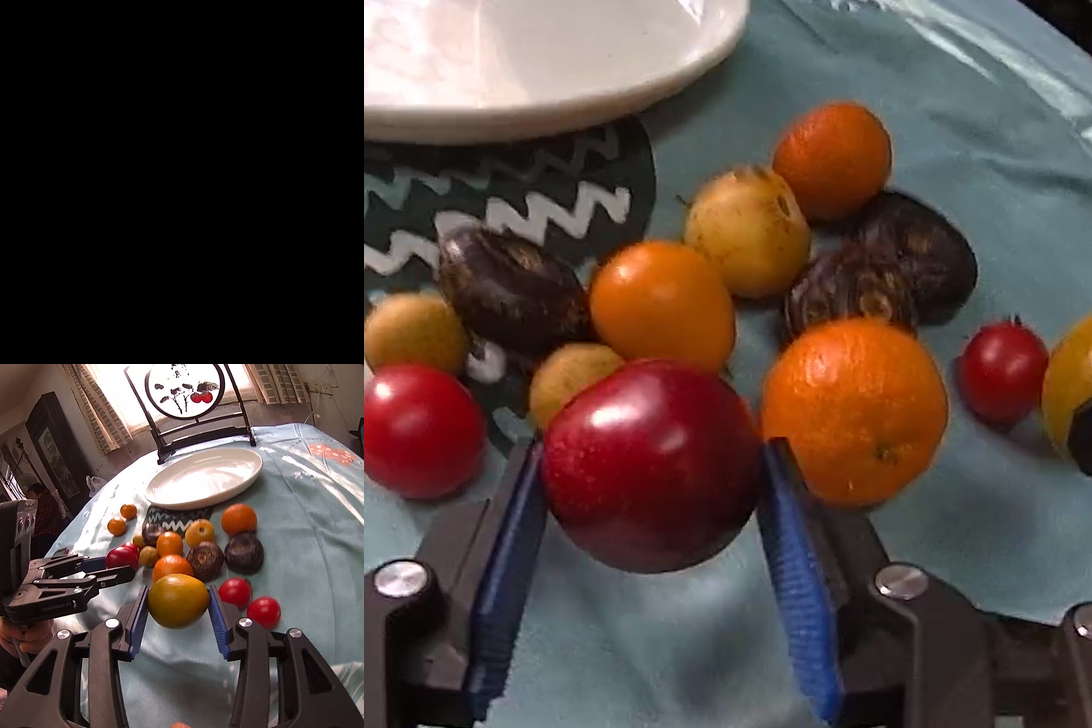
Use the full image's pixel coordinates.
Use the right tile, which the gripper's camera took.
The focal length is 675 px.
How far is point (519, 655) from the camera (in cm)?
12.9
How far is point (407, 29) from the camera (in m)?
0.272
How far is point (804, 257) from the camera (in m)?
0.196
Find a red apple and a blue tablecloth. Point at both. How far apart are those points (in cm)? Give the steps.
Red apple: pixel (651, 463), depth ≈ 10.3 cm
Blue tablecloth: pixel (923, 113), depth ≈ 30.3 cm
Difference in the image plane ≈ 17.4 cm
Depth difference = 30.3 − 10.3 = 20.0 cm
Total distance = √(difference in the image plane² + depth difference²) = √(17.4² + 20.0²) = 26.5 cm
